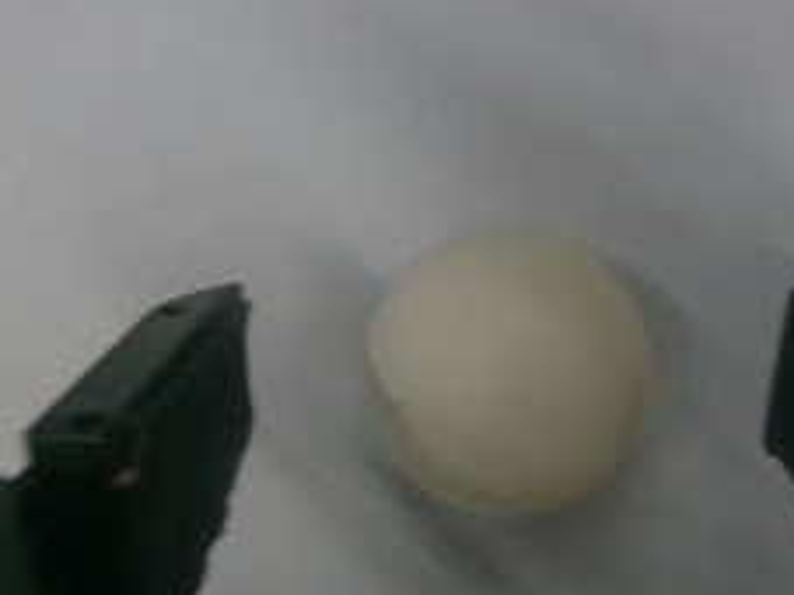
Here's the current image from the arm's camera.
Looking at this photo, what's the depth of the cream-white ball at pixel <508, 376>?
The depth is 9.4 centimeters.
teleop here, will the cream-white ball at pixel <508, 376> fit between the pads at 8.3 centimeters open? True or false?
True.
